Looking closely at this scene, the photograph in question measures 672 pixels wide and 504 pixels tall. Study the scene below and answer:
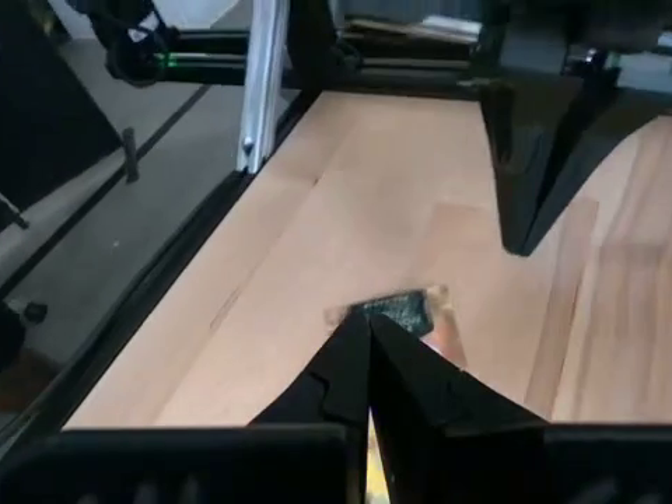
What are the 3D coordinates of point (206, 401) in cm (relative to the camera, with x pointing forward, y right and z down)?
(23.5, -6.8, 7.8)

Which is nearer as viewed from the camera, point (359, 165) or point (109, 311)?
point (109, 311)

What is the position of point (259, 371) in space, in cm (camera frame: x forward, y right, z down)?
(23.9, -4.0, 6.3)

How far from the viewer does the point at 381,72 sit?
375 millimetres

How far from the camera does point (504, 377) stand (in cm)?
20.8

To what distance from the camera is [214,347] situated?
255mm

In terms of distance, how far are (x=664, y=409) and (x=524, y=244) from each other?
0.087 metres

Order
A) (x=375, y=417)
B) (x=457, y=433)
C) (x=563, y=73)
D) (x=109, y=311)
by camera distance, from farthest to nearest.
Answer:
1. (x=109, y=311)
2. (x=563, y=73)
3. (x=375, y=417)
4. (x=457, y=433)

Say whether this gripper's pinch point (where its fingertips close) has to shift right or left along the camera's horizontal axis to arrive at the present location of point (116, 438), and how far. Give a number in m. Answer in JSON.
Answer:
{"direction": "left", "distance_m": 0.026}

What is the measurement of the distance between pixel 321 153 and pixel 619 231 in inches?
8.03

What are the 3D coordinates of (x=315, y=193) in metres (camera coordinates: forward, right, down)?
(0.318, -0.014, -0.041)

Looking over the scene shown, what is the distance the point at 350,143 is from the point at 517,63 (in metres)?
0.197

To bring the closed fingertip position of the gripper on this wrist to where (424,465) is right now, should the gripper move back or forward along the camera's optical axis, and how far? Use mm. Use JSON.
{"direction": "back", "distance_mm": 46}

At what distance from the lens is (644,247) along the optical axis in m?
0.233

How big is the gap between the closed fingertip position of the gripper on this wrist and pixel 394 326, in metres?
0.014

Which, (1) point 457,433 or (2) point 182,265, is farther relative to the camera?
(2) point 182,265

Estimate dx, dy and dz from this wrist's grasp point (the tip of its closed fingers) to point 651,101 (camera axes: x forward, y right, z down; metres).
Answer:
(0.049, 0.101, -0.071)

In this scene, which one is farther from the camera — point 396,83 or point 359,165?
point 396,83

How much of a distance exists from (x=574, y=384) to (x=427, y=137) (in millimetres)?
197

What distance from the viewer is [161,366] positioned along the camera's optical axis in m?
0.256

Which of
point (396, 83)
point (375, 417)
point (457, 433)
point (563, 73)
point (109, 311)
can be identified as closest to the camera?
point (457, 433)

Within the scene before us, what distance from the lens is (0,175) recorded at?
6.001 ft

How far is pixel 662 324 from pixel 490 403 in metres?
0.192

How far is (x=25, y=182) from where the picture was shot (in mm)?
1883

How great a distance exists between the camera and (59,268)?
1.510m

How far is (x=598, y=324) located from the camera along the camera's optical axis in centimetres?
21.4

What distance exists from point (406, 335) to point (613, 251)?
19.6cm
